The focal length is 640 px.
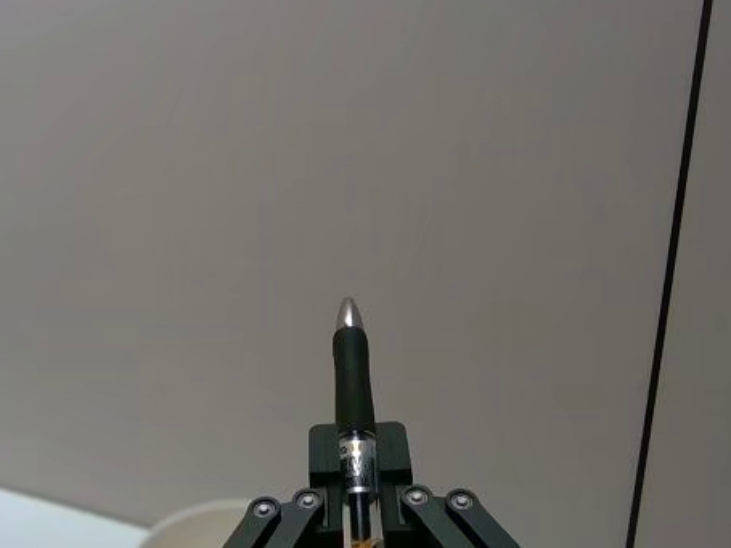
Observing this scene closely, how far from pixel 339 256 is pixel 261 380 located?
0.343 feet

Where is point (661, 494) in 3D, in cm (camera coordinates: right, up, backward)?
(16.6, -12.4, -36.4)

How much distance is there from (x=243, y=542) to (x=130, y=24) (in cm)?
37.3

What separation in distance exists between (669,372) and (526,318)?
8.0cm

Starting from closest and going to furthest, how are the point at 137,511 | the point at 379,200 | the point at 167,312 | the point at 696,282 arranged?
the point at 696,282 < the point at 379,200 < the point at 167,312 < the point at 137,511

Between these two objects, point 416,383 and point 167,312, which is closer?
point 416,383

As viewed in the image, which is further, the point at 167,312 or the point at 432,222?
the point at 167,312

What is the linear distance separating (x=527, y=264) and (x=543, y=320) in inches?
1.32

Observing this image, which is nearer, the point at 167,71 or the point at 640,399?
the point at 640,399

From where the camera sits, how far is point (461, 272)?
1.223 feet

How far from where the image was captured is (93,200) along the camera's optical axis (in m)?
0.438

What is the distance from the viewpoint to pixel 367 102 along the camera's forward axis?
0.369 m

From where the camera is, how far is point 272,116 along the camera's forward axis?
0.388 meters

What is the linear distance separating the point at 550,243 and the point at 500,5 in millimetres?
132

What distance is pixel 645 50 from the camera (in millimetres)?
322

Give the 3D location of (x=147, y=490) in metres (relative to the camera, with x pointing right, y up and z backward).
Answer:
(-0.165, -0.163, -0.474)

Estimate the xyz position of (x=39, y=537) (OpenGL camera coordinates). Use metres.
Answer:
(-0.239, -0.193, -0.456)

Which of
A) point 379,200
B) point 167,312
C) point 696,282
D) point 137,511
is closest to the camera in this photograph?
point 696,282

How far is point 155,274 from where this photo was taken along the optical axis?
0.435 m

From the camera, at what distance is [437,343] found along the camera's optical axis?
386 millimetres

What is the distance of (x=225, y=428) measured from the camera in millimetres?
443

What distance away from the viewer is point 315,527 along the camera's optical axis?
13.7 centimetres

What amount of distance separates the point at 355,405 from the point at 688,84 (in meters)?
0.262
